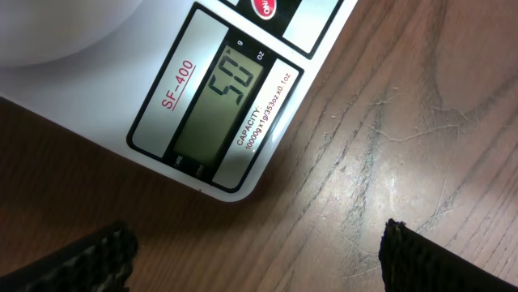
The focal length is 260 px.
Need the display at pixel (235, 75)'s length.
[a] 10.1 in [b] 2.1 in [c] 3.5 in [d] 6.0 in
[b] 2.1 in
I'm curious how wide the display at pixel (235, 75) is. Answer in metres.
0.019 m
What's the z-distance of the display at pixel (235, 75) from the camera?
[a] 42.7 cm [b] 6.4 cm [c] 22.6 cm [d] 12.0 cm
[d] 12.0 cm
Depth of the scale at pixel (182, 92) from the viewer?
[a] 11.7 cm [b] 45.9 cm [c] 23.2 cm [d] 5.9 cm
[a] 11.7 cm
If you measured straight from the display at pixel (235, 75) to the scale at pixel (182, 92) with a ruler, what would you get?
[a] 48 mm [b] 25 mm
[b] 25 mm
